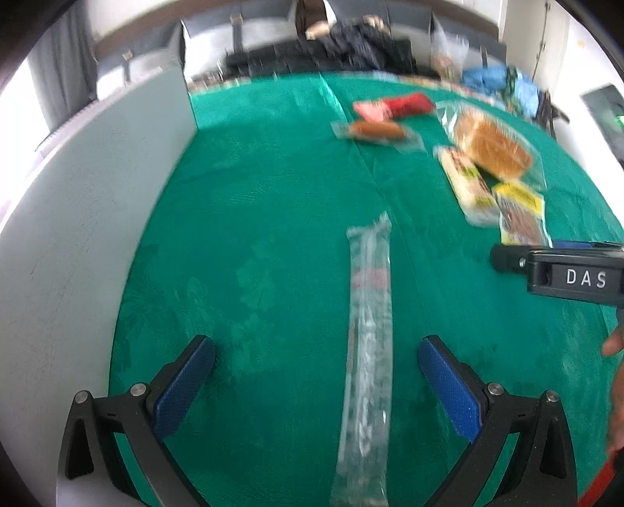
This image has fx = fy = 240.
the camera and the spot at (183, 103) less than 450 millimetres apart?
yes
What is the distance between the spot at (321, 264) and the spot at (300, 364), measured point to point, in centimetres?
roughly 5.7 centimetres
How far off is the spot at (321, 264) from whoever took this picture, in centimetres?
roughly 13.7 centimetres
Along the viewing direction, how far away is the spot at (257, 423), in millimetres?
roughly 92 millimetres
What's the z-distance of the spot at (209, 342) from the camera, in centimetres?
roughly 10.5 centimetres
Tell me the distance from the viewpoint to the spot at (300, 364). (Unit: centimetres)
roughly 10.8 centimetres
